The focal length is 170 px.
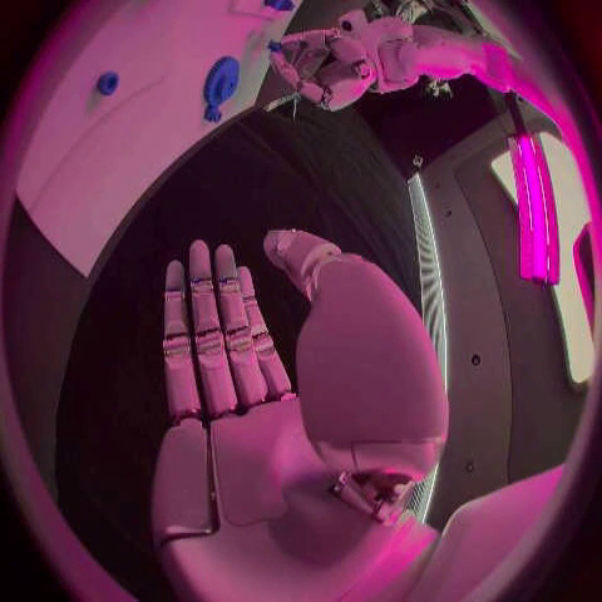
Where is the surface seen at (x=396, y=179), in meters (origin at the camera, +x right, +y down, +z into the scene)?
(1.330, -1.284, 1.813)

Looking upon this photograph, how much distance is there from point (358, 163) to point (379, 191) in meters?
0.32

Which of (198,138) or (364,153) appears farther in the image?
(364,153)

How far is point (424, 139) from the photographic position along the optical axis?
1.55 meters

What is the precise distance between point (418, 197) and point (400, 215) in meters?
0.84

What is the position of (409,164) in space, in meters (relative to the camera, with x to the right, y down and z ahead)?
(1.733, -1.673, 1.955)

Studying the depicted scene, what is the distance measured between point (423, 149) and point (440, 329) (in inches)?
81.06

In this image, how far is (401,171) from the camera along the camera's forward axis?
2.09m

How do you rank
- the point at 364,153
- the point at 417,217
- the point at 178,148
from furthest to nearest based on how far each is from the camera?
the point at 417,217 > the point at 364,153 > the point at 178,148

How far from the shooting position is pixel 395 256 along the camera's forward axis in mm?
1296

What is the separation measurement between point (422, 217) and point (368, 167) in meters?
1.18

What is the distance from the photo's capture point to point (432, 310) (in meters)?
1.41

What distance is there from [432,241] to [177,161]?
2.35 meters

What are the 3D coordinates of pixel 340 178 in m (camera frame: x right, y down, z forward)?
(0.275, -0.619, 0.953)

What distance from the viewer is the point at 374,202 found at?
1.21 m

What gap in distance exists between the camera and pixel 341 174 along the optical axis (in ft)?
3.20

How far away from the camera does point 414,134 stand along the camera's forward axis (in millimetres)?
1566

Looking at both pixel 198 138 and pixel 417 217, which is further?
pixel 417 217

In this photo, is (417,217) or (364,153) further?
(417,217)

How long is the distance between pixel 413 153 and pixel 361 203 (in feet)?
6.14

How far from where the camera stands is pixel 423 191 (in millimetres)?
1861

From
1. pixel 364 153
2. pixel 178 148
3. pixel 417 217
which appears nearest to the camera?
pixel 178 148

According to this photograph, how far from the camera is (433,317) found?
1.38 m
